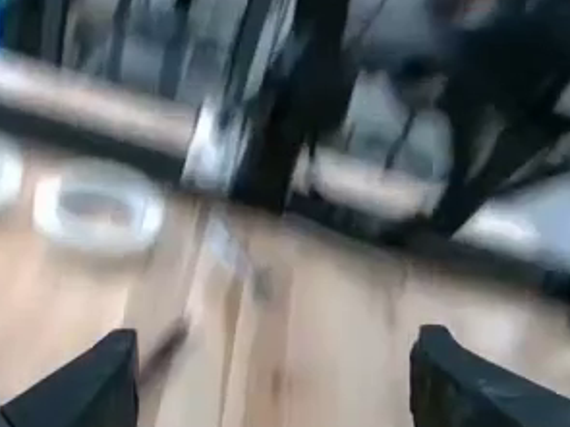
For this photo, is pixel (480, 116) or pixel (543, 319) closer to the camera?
pixel (480, 116)

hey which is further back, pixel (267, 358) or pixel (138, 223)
pixel (138, 223)

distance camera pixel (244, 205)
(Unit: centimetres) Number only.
65.6

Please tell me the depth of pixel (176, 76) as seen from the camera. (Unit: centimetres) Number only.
280.4

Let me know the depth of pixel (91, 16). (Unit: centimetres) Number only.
274.8

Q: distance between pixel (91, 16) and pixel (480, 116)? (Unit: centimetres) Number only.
268.8

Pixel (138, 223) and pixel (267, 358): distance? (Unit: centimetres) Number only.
18.1

